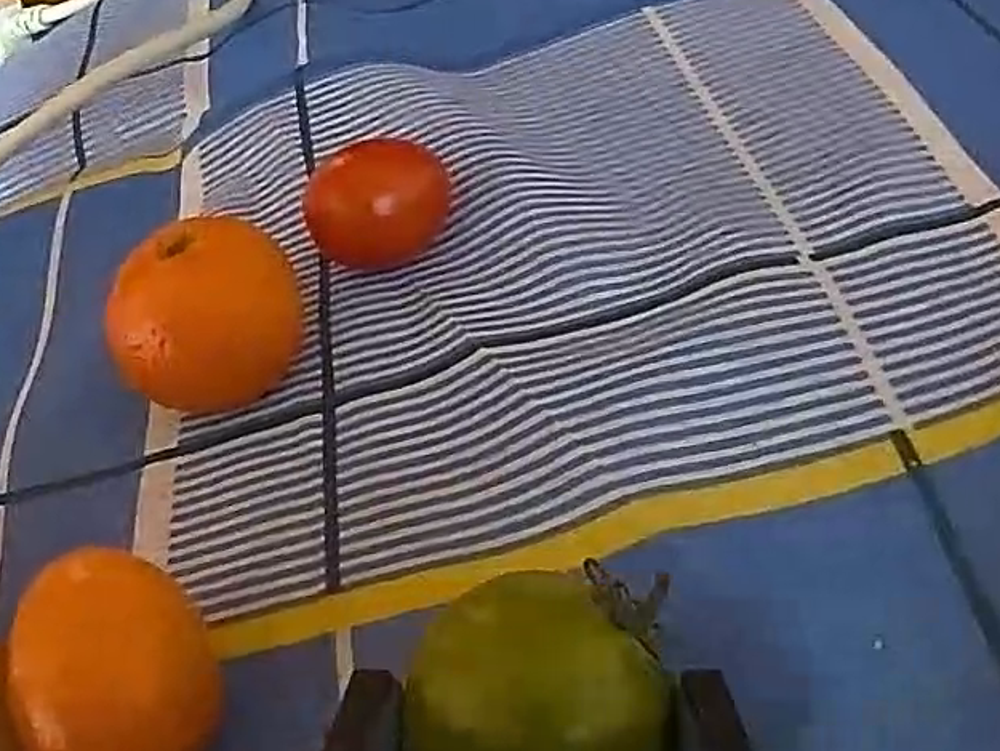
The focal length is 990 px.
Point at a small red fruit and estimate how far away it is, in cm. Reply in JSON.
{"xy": [381, 194], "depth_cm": 19.2}
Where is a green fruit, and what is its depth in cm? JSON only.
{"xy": [533, 700], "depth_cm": 10.5}
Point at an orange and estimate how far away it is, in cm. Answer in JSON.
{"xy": [116, 686], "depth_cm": 12.5}
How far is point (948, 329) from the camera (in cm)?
15.8
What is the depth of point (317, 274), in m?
0.207
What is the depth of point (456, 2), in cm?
26.7
